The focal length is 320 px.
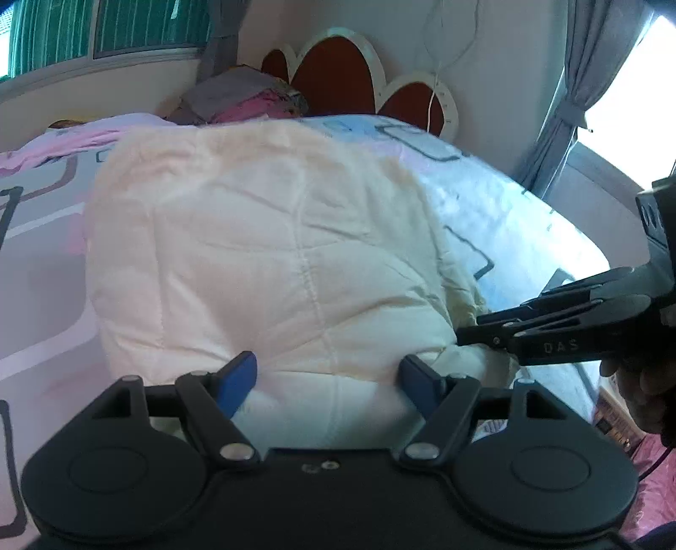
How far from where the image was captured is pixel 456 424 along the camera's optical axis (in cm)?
7.0

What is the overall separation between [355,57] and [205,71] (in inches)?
37.58

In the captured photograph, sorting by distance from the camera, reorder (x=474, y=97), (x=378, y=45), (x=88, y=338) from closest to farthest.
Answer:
1. (x=88, y=338)
2. (x=474, y=97)
3. (x=378, y=45)

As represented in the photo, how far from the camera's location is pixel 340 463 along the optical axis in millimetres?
58

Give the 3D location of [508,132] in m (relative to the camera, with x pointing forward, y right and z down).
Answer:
(0.978, 0.683, -0.603)

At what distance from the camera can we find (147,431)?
0.060 metres

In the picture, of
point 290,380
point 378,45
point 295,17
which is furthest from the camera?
point 295,17

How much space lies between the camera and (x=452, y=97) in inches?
41.52

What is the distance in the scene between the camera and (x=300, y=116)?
146.3 centimetres

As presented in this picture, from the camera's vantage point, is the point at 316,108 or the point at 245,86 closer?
the point at 245,86

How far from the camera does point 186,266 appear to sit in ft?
0.490

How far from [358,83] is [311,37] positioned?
21.74 inches

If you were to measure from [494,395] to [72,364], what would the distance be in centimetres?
26.8

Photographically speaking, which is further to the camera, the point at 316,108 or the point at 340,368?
the point at 316,108

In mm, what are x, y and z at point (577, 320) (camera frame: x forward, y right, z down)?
(141, 141, 19)

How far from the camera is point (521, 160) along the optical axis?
990 millimetres

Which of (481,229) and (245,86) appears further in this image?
(245,86)

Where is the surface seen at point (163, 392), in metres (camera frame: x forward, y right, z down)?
(0.087, -0.055, 0.034)

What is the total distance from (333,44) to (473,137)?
2.910 ft

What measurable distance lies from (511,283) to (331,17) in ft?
5.729

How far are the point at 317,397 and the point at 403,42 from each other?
1543 millimetres

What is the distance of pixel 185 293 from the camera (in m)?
0.146

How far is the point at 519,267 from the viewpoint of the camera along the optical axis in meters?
0.426
